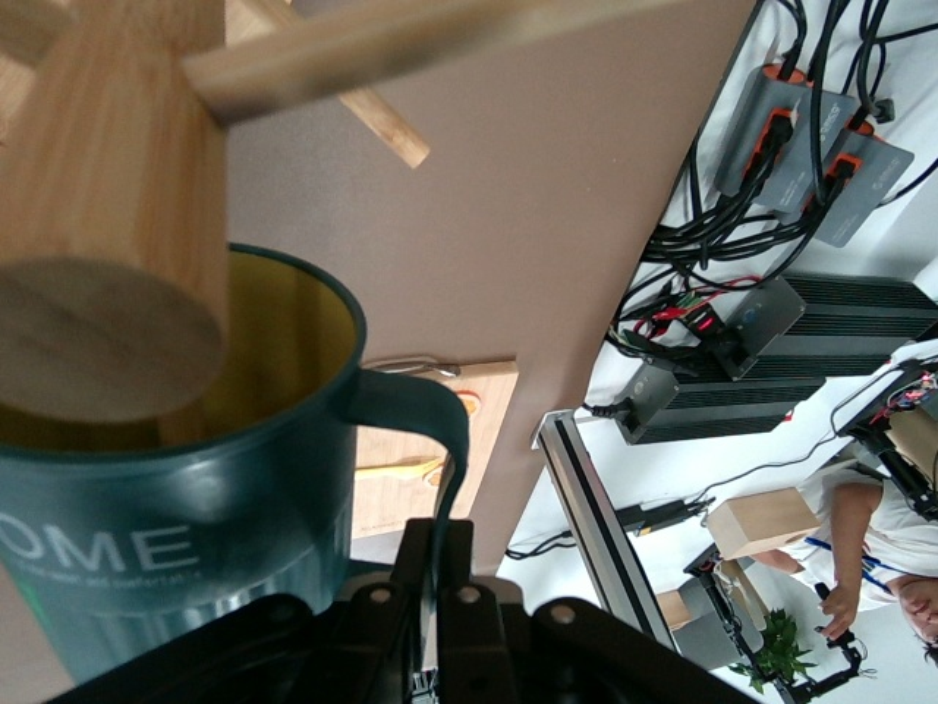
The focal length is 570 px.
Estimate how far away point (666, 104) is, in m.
0.39
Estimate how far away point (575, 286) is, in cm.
51.7
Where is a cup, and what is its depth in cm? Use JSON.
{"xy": [135, 539], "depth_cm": 9.2}
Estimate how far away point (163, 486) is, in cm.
8.8
